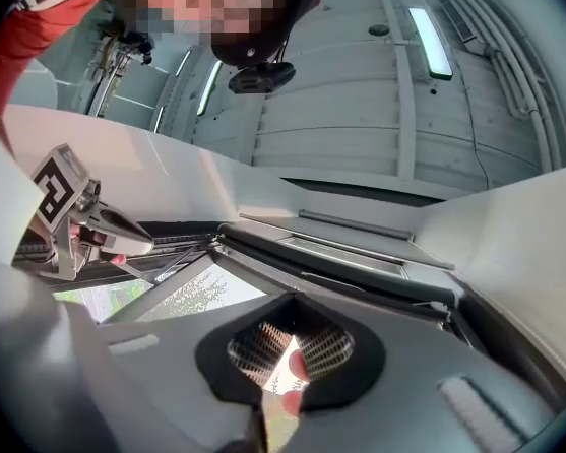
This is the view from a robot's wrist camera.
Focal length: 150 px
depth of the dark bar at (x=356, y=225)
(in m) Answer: Approximately 0.925 m
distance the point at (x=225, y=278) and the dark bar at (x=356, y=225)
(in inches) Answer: Approximately 32.0 in
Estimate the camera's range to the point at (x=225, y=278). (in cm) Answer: Approximately 45.2 cm
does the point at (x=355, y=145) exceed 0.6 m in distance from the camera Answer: Yes
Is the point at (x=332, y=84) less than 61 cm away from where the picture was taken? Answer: No
